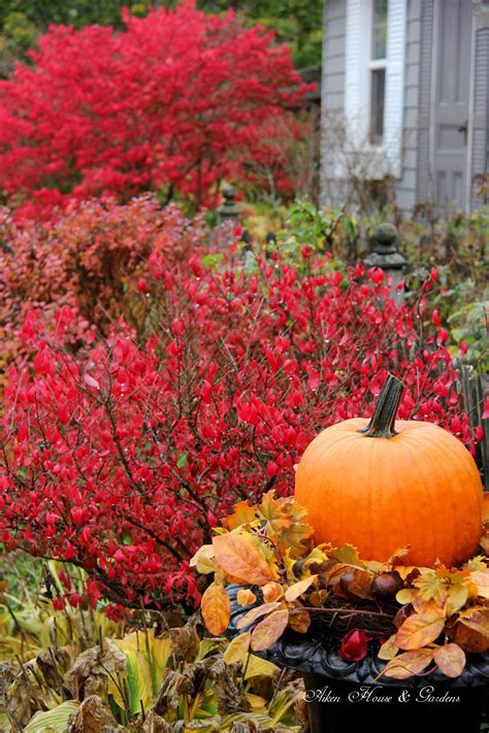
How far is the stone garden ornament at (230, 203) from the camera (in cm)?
1079.7
